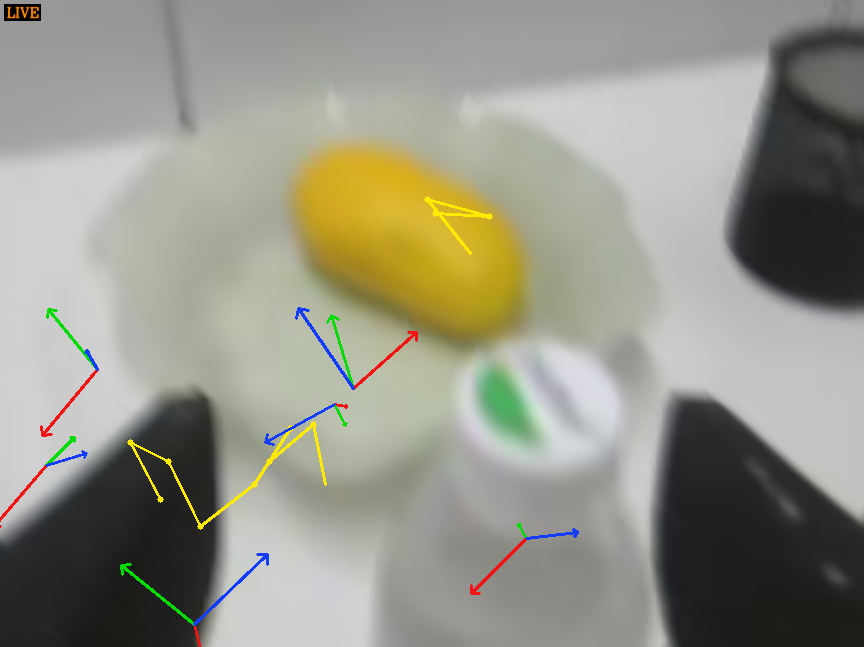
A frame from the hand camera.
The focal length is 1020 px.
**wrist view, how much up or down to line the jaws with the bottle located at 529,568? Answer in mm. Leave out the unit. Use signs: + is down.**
+55

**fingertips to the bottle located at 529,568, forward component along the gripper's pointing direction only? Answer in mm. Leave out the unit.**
47

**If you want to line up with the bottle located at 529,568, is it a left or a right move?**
right

